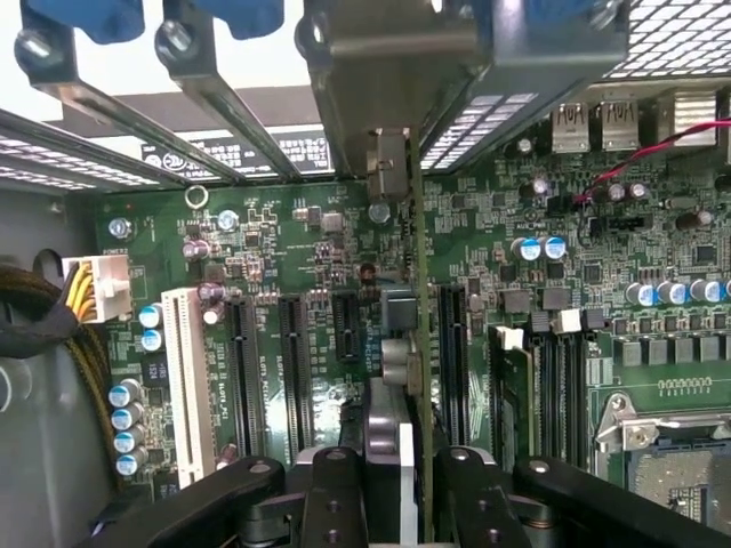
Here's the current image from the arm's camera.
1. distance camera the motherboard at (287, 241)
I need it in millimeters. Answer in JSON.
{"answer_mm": 175}
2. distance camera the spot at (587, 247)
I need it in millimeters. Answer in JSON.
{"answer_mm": 176}
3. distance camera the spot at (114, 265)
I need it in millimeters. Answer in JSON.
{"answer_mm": 163}
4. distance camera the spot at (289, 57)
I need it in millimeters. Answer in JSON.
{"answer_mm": 67}
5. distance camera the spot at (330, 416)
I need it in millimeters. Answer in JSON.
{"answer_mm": 180}
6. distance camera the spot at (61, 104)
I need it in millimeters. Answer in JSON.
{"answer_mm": 79}
